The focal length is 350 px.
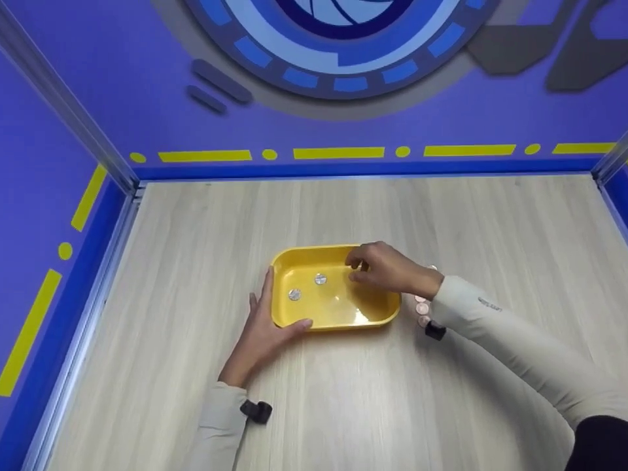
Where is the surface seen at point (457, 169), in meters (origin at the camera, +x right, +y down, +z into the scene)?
(0.363, -0.168, 0.846)

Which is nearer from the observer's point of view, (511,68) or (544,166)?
(511,68)

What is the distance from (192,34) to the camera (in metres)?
0.60

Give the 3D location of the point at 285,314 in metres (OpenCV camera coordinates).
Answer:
(-0.055, 0.154, 0.681)

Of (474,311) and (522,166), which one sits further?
(522,166)

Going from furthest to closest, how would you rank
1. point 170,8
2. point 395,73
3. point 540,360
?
point 395,73 → point 170,8 → point 540,360

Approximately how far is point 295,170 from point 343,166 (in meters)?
0.12

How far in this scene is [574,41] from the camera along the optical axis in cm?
57.2

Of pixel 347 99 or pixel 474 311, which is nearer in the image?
pixel 474 311

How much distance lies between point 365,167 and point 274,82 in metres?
0.30

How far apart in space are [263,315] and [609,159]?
2.936ft

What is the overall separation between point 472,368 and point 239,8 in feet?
2.42

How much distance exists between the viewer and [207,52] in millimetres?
631

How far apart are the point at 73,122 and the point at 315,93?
498 millimetres

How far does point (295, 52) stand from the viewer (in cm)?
62.4

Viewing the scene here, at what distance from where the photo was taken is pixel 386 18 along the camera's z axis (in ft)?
1.86

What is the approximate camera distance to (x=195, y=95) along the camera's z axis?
0.71 metres

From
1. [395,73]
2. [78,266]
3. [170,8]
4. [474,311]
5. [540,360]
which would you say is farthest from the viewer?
[78,266]

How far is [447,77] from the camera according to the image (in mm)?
652

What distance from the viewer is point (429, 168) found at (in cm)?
84.9

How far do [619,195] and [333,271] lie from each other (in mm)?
752

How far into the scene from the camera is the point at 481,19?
0.55m

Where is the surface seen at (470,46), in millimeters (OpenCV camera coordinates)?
(281, -341, 597)
